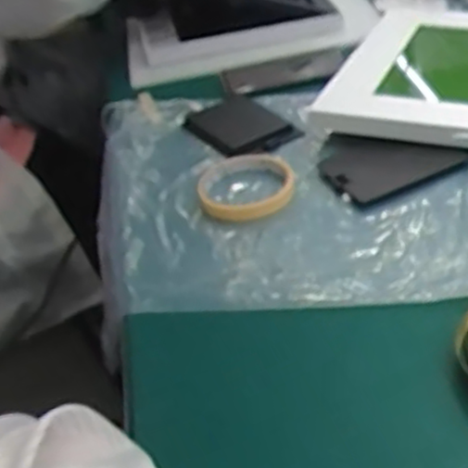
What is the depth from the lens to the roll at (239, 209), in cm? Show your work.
Edge pixels: (197, 194), (295, 178)
True span across the view ≈ 8.9 cm
Apparent span = √((295 - 197)² + (194 - 178)²) = 99 px
Focal length ≈ 720 px
Depth = focal length × true span / apparent span = 720 × 8.9 / 99 = 64.7 cm
